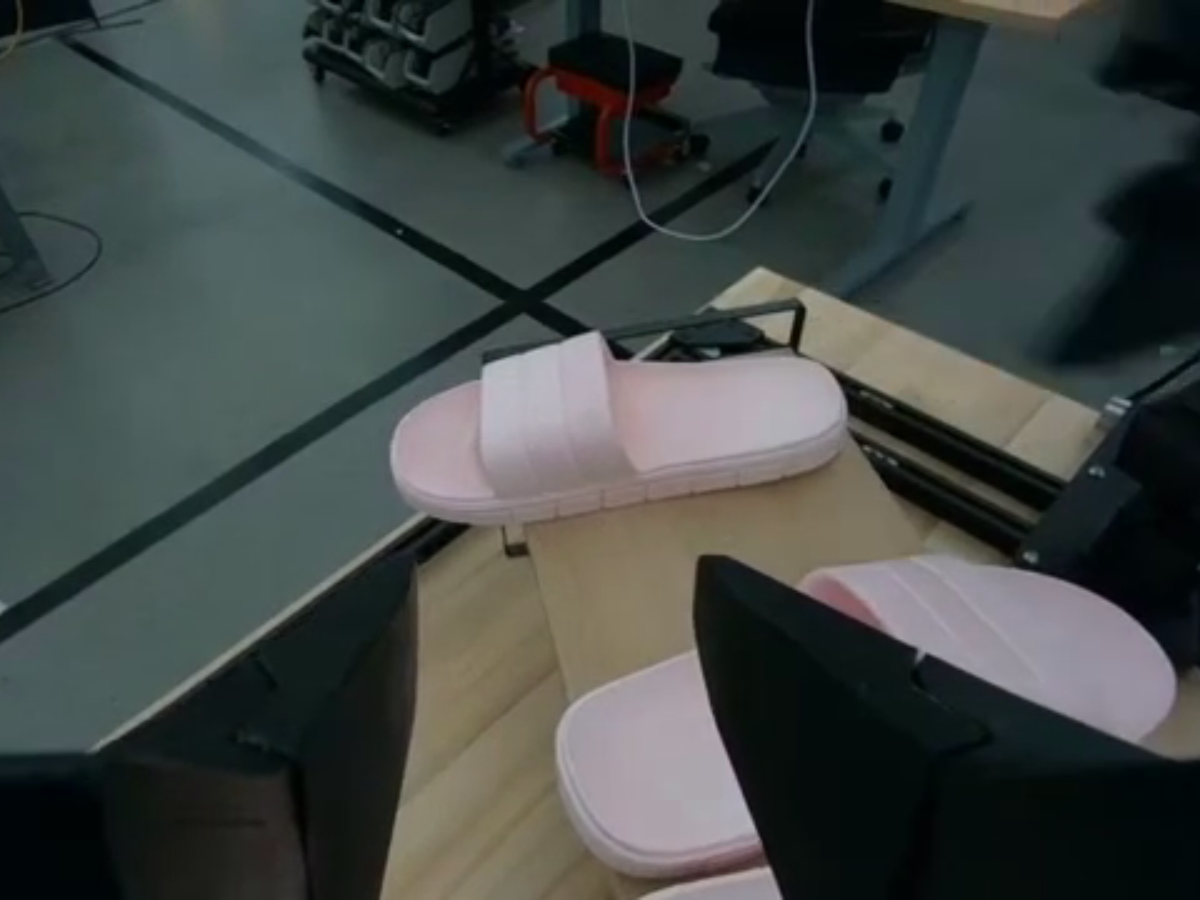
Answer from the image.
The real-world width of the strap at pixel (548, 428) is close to 7 cm.
